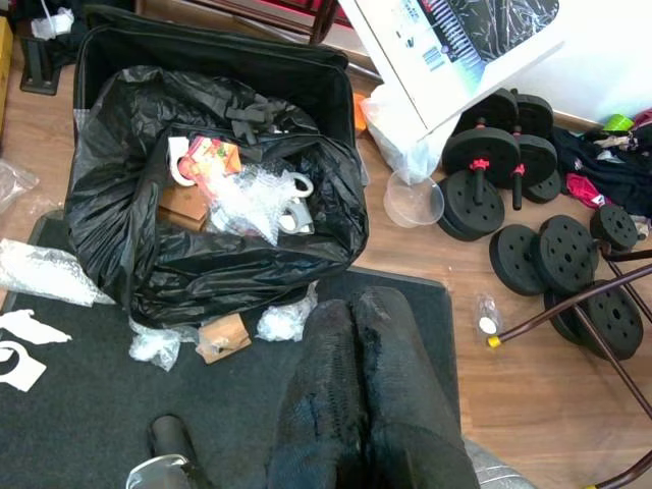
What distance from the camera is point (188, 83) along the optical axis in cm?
75.3

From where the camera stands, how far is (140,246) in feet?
2.12

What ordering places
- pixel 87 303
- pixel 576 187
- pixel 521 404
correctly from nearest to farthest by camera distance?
pixel 87 303, pixel 521 404, pixel 576 187

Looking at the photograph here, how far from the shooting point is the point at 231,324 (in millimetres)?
826

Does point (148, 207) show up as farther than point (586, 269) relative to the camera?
No

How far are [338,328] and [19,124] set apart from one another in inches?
41.08

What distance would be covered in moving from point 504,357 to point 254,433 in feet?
2.21

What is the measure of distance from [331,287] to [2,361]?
0.62 m

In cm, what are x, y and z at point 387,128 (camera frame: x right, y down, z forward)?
(15.3, -31.2, 111.1)

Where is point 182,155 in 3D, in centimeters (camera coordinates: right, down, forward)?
(-27.9, -17.0, 77.9)

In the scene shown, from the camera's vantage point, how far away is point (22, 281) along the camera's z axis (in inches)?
28.72

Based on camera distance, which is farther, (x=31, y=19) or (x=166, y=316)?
(x=31, y=19)

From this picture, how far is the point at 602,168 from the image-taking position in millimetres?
1428

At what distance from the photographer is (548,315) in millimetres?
1050

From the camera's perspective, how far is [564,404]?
3.612 ft

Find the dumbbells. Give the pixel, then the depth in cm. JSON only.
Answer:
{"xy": [499, 152], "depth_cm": 112.3}

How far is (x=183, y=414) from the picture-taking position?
757 millimetres

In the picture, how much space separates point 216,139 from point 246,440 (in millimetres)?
577

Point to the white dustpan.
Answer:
(458,52)
